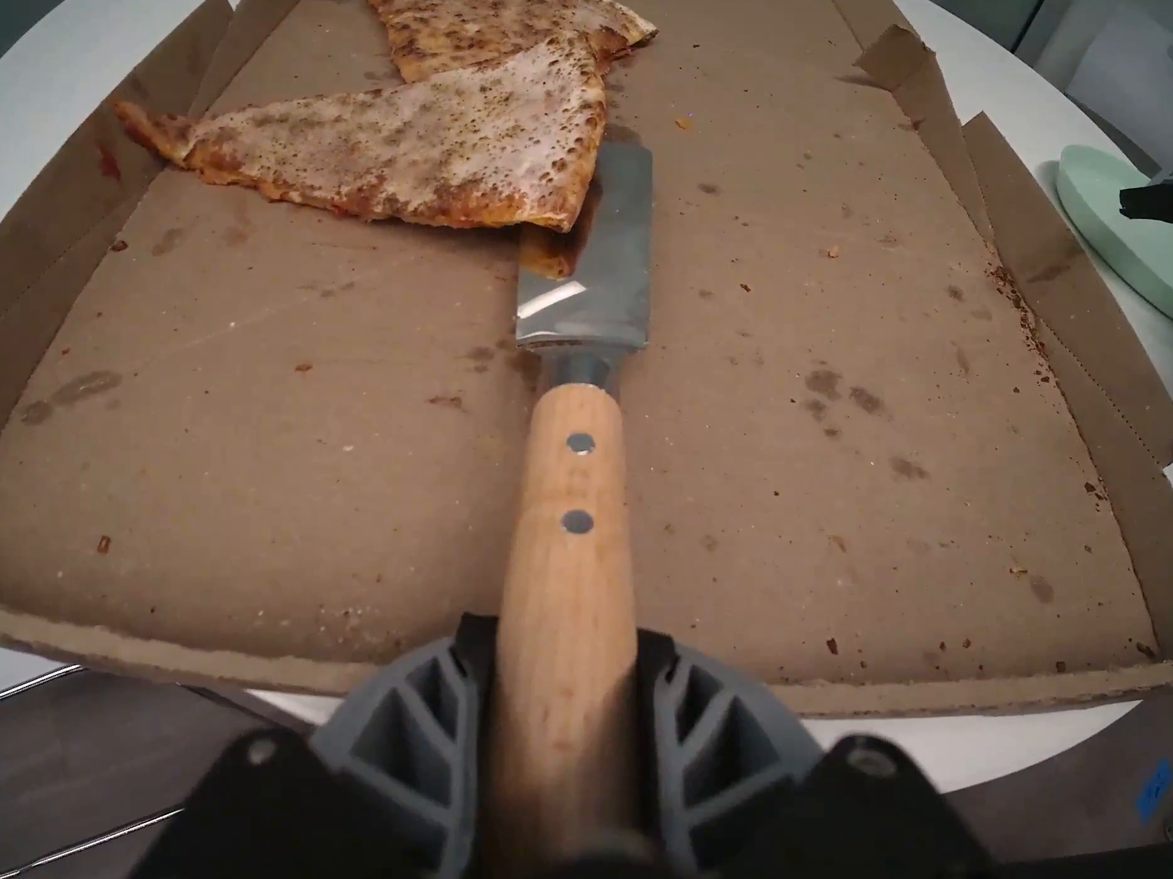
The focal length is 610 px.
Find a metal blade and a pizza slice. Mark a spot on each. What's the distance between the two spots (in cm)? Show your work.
Metal blade: pixel (587, 278), depth ~ 20.6 cm
Pizza slice: pixel (447, 18), depth ~ 32.1 cm
Offset in the image plane ~ 20.8 cm
Depth offset = 32.1 - 20.6 = 11.5 cm
Distance = sqrt(offset in the image plane**2 + depth offset**2) = sqrt(20.8**2 + 11.5**2) = 23.8 cm
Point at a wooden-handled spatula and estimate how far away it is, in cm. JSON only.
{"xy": [558, 746], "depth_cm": 9.0}
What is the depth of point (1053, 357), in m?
0.262
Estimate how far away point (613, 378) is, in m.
0.186
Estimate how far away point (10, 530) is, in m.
0.156
